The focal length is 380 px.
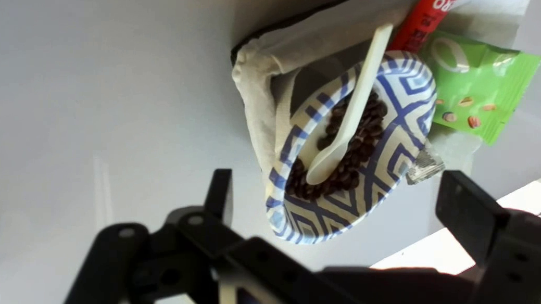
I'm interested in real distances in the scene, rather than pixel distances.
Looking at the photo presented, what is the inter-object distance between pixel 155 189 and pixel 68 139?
0.289ft

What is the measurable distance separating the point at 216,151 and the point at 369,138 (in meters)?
0.137

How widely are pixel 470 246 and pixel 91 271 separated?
0.406 feet

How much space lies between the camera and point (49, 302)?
0.370 m

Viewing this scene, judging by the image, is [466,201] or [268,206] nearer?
[466,201]

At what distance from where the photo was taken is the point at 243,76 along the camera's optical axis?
242mm

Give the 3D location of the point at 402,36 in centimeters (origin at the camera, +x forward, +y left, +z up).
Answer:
(25.5, -8.7, 7.7)

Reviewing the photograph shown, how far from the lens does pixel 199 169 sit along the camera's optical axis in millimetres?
357

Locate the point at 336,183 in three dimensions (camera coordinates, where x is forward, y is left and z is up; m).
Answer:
(0.309, -0.053, -0.025)

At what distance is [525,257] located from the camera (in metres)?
0.093

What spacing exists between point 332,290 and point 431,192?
19.62 inches

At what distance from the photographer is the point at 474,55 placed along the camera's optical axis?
265 millimetres

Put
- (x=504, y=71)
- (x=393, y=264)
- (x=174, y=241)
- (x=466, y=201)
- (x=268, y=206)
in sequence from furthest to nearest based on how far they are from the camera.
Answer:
(x=393, y=264)
(x=504, y=71)
(x=268, y=206)
(x=466, y=201)
(x=174, y=241)

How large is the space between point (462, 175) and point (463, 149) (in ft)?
0.641

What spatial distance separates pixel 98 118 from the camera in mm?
293

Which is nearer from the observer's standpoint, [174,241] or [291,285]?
[291,285]

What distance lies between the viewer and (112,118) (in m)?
0.297

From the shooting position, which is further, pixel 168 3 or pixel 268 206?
pixel 168 3

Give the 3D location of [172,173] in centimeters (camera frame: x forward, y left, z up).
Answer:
(34.7, 9.0, -2.0)

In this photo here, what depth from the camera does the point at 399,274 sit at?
0.315ft

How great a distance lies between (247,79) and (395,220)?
376mm

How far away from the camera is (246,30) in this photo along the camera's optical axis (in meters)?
0.302

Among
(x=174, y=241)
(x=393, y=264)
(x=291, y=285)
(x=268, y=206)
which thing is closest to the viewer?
(x=291, y=285)
